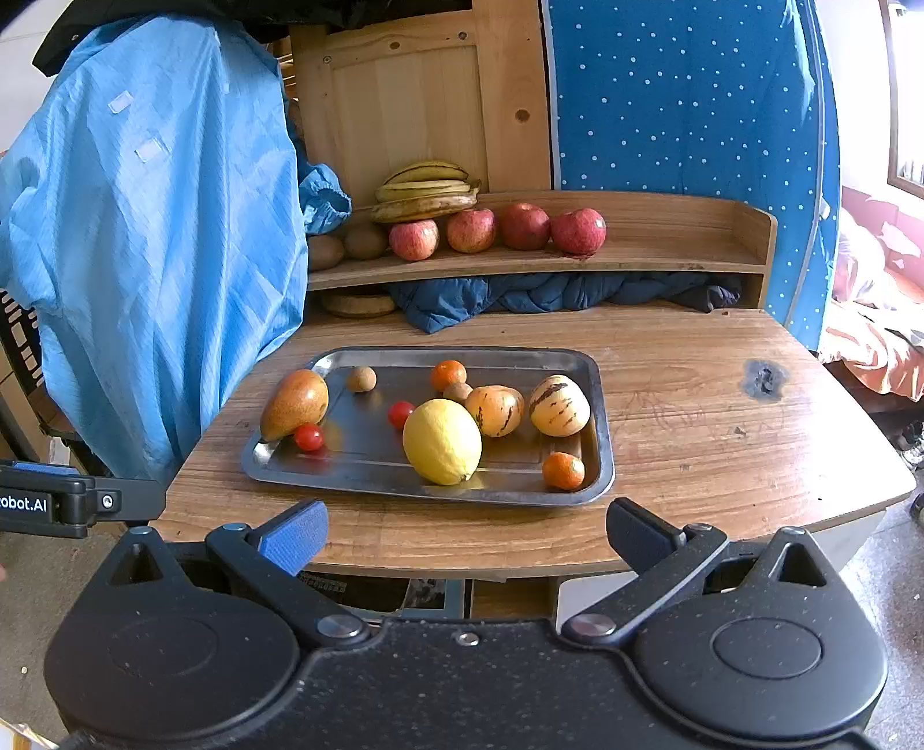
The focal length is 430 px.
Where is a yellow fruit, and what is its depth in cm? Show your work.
Location: (440, 438)
Edge pixels: (423, 404), (461, 481)
Size in pixels = sqrt((461 - 423)^2 + (481 - 404)^2) = 86 px
Physical size: about 6.1 cm
Distance = focal length * physical size / size in pixels = 430 * 6.1 / 86 = 30.5 cm
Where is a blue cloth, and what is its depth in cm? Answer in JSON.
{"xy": [155, 222], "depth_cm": 32.1}
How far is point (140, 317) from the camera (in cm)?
33.3
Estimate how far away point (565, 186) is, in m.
0.554
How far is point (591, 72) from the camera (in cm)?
43.9
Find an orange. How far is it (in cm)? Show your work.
Location: (563, 472)
Edge pixels: (559, 488), (568, 454)
Size in pixels = sqrt((568 - 559)^2 + (488 - 454)^2) = 35 px
Physical size: about 2.5 cm
Distance = focal length * physical size / size in pixels = 430 * 2.5 / 35 = 30.7 cm
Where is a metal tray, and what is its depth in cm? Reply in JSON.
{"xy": [361, 457], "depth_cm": 35.1}
